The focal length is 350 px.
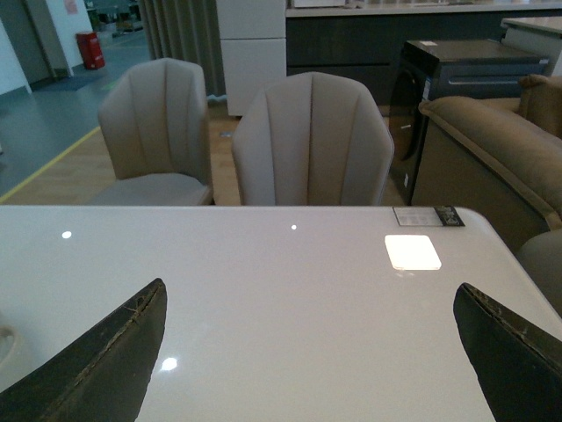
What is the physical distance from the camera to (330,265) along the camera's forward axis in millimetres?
655

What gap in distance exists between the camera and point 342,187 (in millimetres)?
1039

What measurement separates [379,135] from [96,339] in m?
0.946

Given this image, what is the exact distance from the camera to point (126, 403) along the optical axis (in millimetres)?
79

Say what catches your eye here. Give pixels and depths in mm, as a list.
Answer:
- sticker (427, 216): 795 mm

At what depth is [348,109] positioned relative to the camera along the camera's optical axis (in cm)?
98.7

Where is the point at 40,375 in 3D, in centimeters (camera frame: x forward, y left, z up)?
(6.4, 4.4, -3.0)

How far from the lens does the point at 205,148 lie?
136.2 cm

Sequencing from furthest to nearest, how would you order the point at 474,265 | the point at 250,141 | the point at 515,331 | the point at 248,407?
the point at 250,141 → the point at 474,265 → the point at 248,407 → the point at 515,331

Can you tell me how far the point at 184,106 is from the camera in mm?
1283

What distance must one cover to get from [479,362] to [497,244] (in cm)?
72.5

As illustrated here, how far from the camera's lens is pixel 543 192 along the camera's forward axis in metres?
0.988

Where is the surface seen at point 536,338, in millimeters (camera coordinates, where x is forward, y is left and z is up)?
(75, -55, -27)

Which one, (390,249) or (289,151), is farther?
(289,151)

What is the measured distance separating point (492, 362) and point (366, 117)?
0.950 metres

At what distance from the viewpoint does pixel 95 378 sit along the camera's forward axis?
2.64 inches

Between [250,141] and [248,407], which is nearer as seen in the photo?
[248,407]
